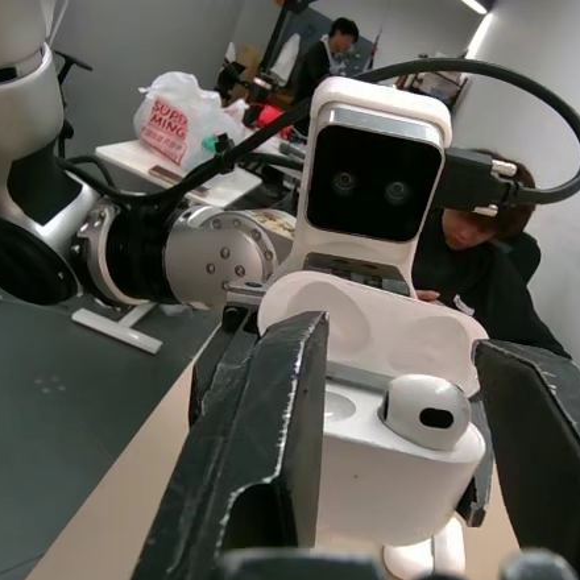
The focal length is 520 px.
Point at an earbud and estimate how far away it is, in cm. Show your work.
Location: (426, 409)
Endpoints: (385, 395), (467, 425)
Size in the image = √((467 - 385)² + (425 - 395)²) = 87 px
Real size ≈ 1.8 cm
Distance from the camera = focal length × real size / size in the image = 520 × 1.8 / 87 = 10.8 cm
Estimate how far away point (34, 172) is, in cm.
25.8
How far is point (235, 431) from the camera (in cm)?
6.2
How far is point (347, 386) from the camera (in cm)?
12.9
